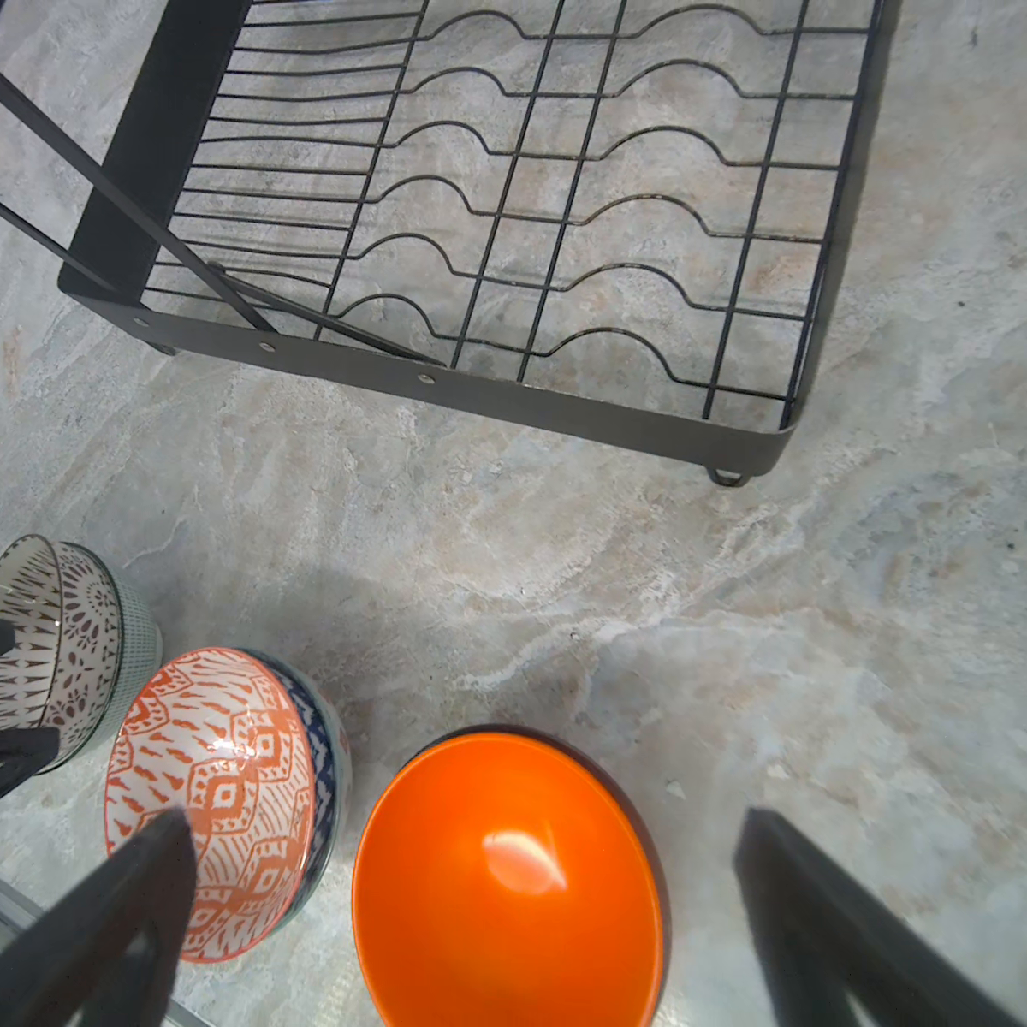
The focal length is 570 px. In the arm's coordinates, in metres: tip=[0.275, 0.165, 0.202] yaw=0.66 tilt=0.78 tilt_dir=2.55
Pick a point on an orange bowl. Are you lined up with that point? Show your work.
Orange bowl: pixel (507, 914)
Going straight down, the gripper lands at: (564, 749)
Error right in the picture ~ -0.030 m
Error up in the picture ~ -0.063 m
Picture right, in the arm's axes = (cos(yaw), sin(yaw)) = (cos(0.66), sin(0.66)) = (0.790, 0.613)
Picture up, in the arm's axes = (-sin(yaw), cos(yaw)) = (-0.613, 0.790)
Move = error right * picture right + error up * picture up = -0.030 * (0.790, 0.613) + (-0.063) * (-0.613, 0.790) = (0.015, -0.068) m
Goal = tip + move = (0.275, 0.165) + (0.015, -0.068) = (0.290, 0.097) m
Length of the move = sqrt(0.015**2 + (-0.068)**2) = 0.070 m
Lined up (within 0.02 m)? 0.070 >= 0.02, so no
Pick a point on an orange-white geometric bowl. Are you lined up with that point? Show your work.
Orange-white geometric bowl: pixel (211, 750)
Going straight down, the gripper lands at: (564, 749)
Error right in the picture ~ -0.185 m
Error up in the picture ~ -0.008 m
Picture right, in the arm's axes = (cos(yaw), sin(yaw)) = (cos(0.66), sin(0.66)) = (0.790, 0.613)
Picture up, in the arm's axes = (-sin(yaw), cos(yaw)) = (-0.613, 0.790)
Move = error right * picture right + error up * picture up = -0.185 * (0.790, 0.613) + (-0.008) * (-0.613, 0.790) = (-0.141, -0.120) m
Goal = tip + move = (0.275, 0.165) + (-0.141, -0.120) = (0.134, 0.045) m
Length of the move = sqrt((-0.141)**2 + (-0.120)**2) = 0.185 m
Lined up (within 0.02 m)? 0.185 >= 0.02, so no
